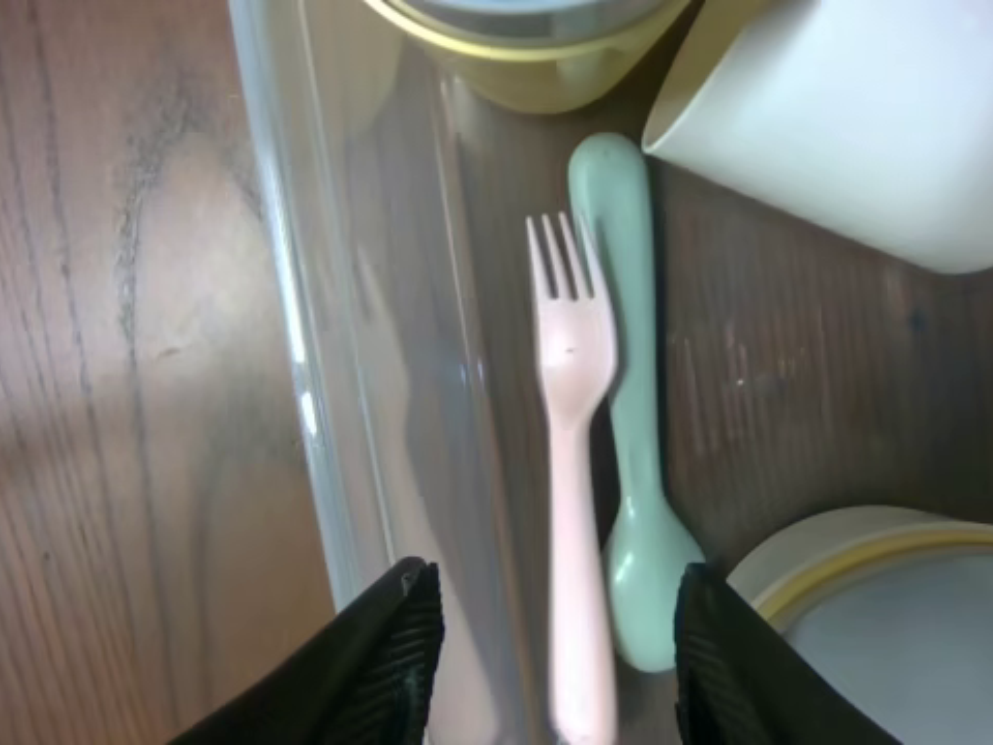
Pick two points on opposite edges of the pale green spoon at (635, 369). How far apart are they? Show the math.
Actual size ≈ 15.5 cm
Endpoints: (614, 135), (664, 669)
Size in pixels = √((664 - 614)² + (669 - 135)²) = 536 px
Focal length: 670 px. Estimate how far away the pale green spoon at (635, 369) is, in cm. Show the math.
Distance from the camera = focal length × actual size / size in pixels = 670 × 15.5 / 536 = 19.4 cm
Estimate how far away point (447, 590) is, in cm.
21.4
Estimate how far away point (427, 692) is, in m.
0.09
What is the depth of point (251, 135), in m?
0.20
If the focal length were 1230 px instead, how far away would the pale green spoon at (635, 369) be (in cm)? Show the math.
Distance from the camera = focal length × actual size / size in pixels = 1230 × 15.5 / 536 = 35.6 cm
